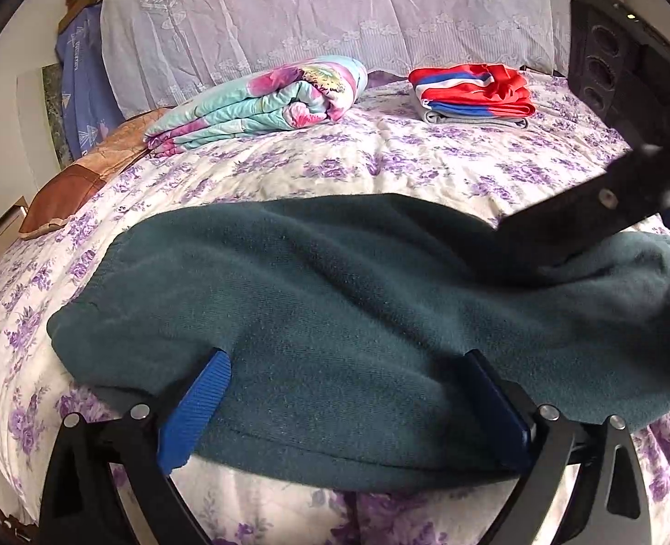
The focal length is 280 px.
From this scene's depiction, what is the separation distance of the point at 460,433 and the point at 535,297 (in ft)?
0.267

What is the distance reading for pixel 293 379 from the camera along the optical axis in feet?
0.322

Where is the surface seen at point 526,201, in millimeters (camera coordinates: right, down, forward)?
(165, -62, 198)

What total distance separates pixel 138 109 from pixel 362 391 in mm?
1151

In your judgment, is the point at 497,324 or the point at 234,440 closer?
the point at 234,440

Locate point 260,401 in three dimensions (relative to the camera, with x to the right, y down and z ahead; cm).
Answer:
(-2.7, 4.6, 9.2)

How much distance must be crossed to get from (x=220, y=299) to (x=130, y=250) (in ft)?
0.260

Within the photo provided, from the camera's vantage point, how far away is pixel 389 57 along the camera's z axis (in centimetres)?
62.9

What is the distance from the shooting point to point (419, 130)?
0.373 meters

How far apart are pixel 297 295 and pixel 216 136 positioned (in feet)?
1.529

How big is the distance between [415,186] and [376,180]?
36 mm

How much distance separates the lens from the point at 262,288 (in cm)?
12.5

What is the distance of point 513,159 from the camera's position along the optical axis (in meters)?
0.269

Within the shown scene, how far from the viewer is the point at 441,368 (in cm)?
10.2

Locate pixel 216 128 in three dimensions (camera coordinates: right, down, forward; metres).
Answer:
(-0.221, -0.266, 0.441)

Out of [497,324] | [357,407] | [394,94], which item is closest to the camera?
[357,407]

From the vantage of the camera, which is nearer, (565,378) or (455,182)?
(565,378)

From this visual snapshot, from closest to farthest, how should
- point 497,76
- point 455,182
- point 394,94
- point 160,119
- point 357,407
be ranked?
point 357,407
point 455,182
point 497,76
point 160,119
point 394,94

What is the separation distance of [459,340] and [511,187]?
0.631 feet

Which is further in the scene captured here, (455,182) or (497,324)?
(455,182)

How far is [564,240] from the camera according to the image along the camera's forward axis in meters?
0.062

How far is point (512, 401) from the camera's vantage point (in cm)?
6.8

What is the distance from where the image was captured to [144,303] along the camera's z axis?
0.385ft
